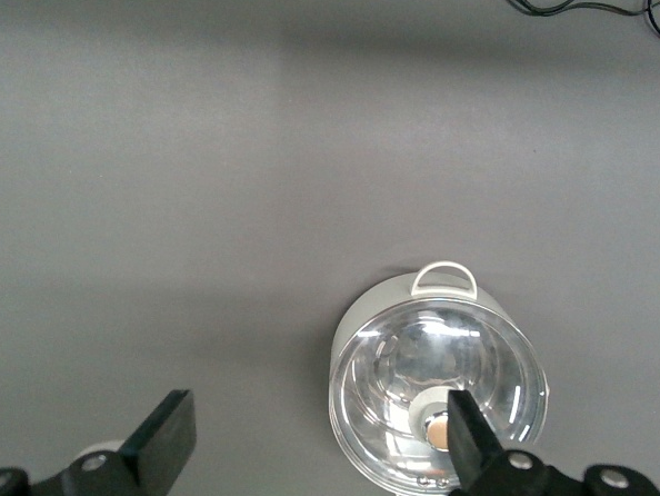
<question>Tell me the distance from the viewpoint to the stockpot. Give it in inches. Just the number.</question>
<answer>16.7</answer>
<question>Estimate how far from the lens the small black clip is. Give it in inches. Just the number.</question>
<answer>small black clip not visible</answer>
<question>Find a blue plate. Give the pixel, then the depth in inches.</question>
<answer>not visible</answer>
